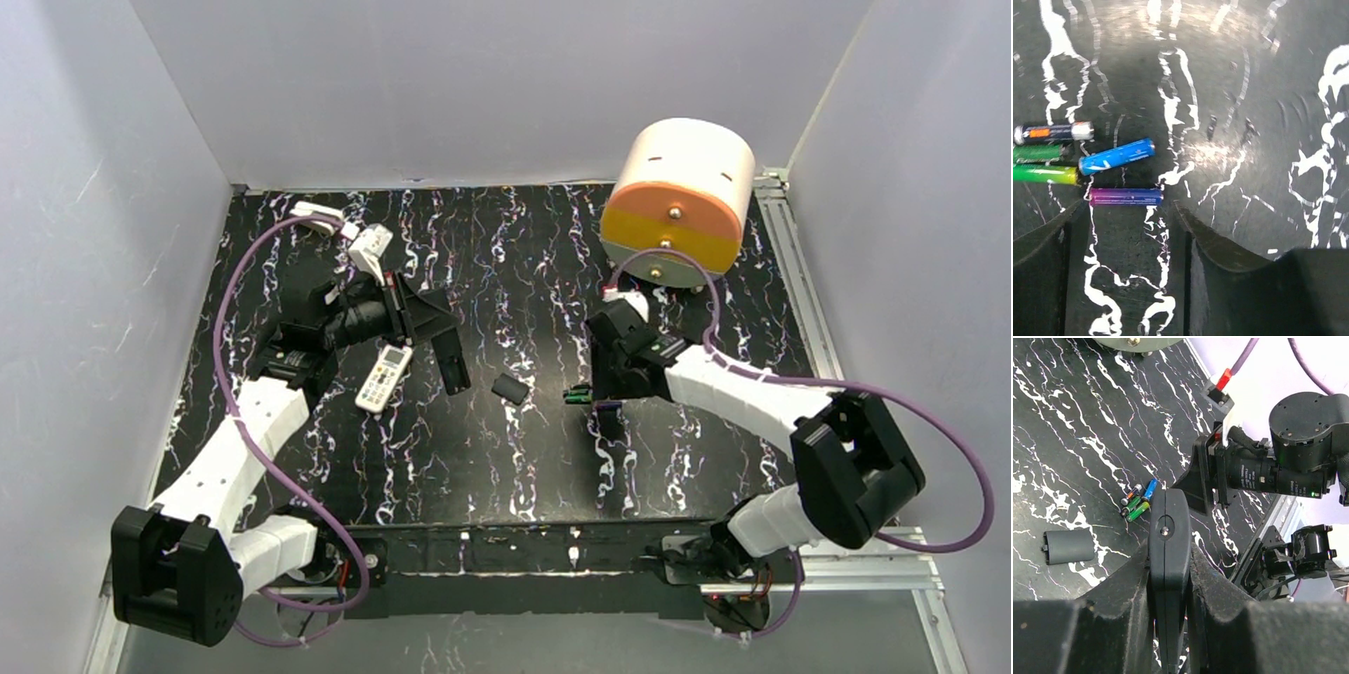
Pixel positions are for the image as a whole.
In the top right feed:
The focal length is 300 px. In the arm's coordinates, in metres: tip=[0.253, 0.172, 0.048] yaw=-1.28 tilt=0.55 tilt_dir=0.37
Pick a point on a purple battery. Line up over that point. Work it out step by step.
Purple battery: pixel (1125, 197)
Spot straight below the gripper: (1132, 180)
Gap right in the picture: about -0.004 m
Gap up in the picture: about -0.008 m
Picture right, in the arm's axes = (cos(yaw), sin(yaw)) = (cos(-1.28), sin(-1.28)) = (0.287, -0.958)
Picture up, in the arm's axes = (-sin(yaw), cos(yaw)) = (0.958, 0.287)
Move = gap right * picture right + gap up * picture up = -0.004 * (0.287, -0.958) + (-0.008) * (0.958, 0.287) = (-0.009, 0.002) m
Target = tip + move = (0.253, 0.172) + (-0.009, 0.002) = (0.244, 0.174) m
Distance to move = sqrt((-0.009)^2 + 0.002^2) = 0.009 m
Lined up before the move (within 0.02 m)? 0.009 < 0.02, so yes
